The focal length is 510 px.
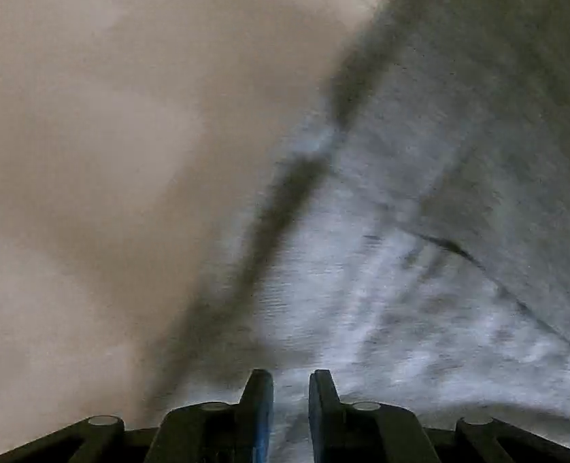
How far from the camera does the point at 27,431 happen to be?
0.168 m

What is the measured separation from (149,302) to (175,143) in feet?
0.228

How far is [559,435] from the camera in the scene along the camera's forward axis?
16.7cm

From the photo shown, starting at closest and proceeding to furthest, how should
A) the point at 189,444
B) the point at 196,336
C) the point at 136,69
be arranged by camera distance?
the point at 189,444, the point at 196,336, the point at 136,69

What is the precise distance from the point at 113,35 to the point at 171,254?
0.124m

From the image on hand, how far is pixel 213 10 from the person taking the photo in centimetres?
23.7

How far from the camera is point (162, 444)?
81 mm

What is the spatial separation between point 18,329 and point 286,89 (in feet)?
0.507

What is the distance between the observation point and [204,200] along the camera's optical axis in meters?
0.198

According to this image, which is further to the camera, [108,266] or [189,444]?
[108,266]

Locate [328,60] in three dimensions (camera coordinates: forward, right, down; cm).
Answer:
(22.4, 2.0, -8.0)

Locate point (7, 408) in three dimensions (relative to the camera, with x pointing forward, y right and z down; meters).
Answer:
(0.171, -0.113, 0.069)

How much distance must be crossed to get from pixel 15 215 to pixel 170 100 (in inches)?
3.42

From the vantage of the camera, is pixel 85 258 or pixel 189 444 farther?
pixel 85 258

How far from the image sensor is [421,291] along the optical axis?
7.01 inches

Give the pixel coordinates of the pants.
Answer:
(536,222)

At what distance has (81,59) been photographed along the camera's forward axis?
0.226m

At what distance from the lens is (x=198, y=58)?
226 millimetres
